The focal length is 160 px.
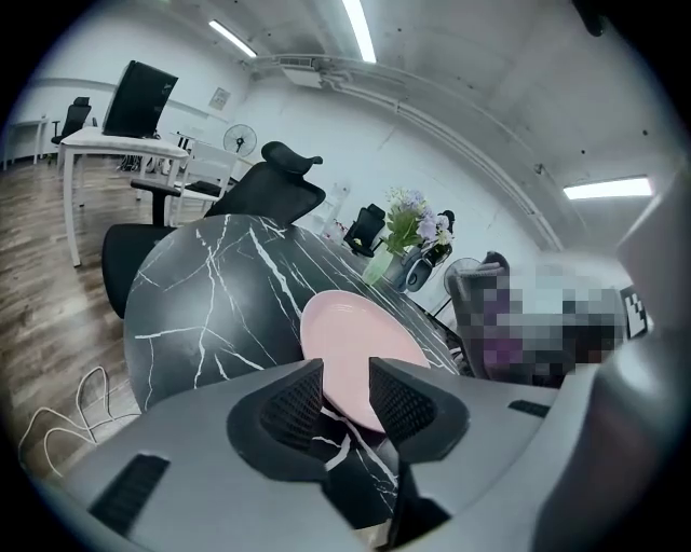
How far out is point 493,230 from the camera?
2.330m

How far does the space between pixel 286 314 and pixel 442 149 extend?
3641 millimetres

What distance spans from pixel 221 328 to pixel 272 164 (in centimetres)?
85.8

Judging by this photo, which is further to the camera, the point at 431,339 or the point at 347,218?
the point at 347,218

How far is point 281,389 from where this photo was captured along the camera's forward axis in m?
0.066

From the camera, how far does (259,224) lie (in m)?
0.445

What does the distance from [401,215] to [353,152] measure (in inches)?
122.00

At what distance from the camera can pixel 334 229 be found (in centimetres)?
285.7

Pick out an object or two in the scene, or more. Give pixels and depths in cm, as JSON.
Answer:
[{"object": "plate", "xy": [352, 340], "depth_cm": 26.6}]

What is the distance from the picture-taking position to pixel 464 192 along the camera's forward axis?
2.337 meters

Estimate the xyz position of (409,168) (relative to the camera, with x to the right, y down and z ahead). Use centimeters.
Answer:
(114.8, -195.7, 246.5)

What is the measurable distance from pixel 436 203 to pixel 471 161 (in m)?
0.962

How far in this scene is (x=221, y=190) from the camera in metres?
1.137

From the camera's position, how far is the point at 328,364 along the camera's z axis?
199 millimetres

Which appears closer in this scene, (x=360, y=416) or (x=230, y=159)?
(x=360, y=416)

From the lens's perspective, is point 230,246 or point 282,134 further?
point 282,134

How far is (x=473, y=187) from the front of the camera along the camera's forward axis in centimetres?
226.9

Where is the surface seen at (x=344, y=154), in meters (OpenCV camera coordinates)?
(-0.004, -2.334, 2.631)
